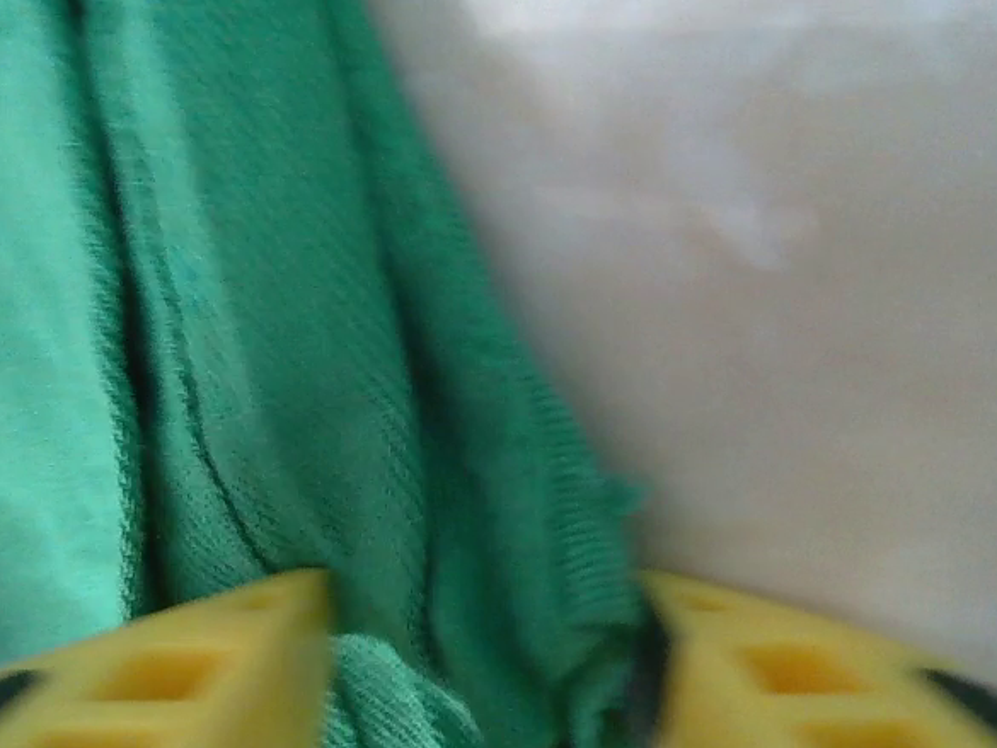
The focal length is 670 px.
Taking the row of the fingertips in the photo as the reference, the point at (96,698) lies below it.
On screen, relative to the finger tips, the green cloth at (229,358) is higher.
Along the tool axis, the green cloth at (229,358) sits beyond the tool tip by 7 mm.
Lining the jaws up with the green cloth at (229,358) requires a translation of 32 mm left and 34 mm up.
